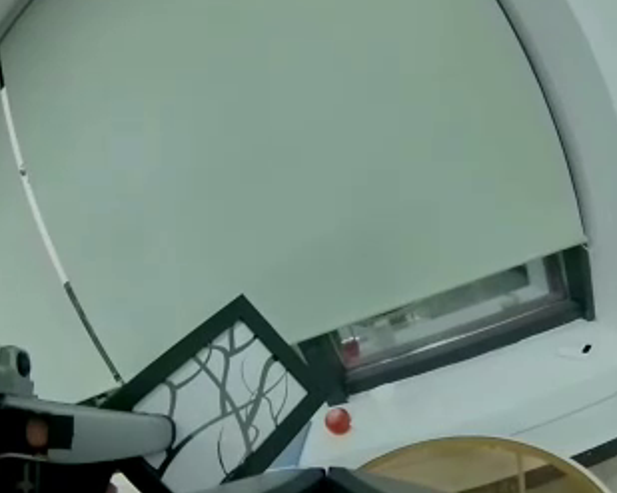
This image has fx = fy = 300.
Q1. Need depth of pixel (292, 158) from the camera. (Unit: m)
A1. approximately 0.82 m

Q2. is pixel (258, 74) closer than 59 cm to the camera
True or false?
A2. false

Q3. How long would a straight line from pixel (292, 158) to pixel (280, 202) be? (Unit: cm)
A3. approximately 12 cm

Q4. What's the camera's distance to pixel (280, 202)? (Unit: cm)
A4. approximately 84 cm

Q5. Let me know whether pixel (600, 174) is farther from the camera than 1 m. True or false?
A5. false

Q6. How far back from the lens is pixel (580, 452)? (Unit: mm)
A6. approximately 538 mm

